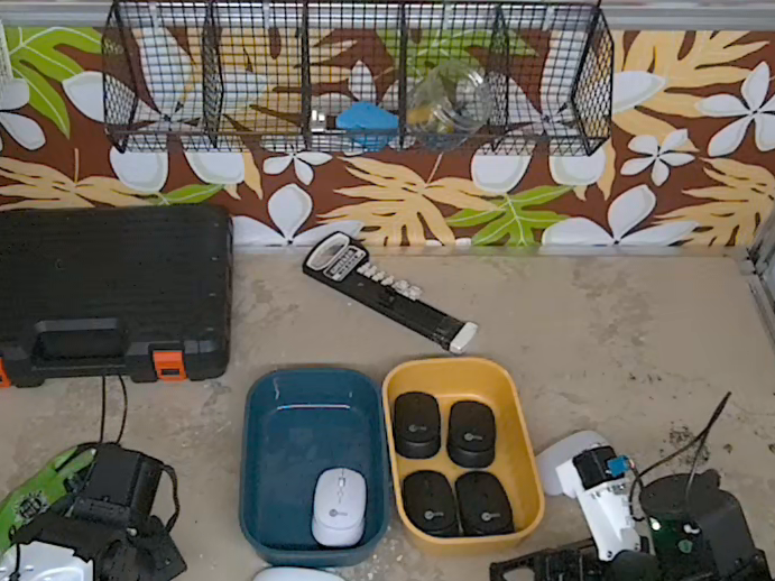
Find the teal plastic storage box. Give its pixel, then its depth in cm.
(298, 424), 102.0 cm
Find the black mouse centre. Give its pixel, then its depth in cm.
(472, 424), 101.5 cm
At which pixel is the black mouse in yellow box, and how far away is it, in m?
(427, 496), 0.952 m
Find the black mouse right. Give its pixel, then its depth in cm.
(482, 509), 92.7 cm
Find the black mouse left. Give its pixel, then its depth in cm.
(416, 417), 102.2 cm
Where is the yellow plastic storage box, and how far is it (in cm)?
(495, 383), 101.1 cm
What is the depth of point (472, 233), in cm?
124.9
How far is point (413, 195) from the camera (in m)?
1.184
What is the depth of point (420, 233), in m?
1.248
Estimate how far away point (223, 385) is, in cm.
107.8
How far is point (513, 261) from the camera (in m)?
1.225
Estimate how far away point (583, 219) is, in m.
1.221
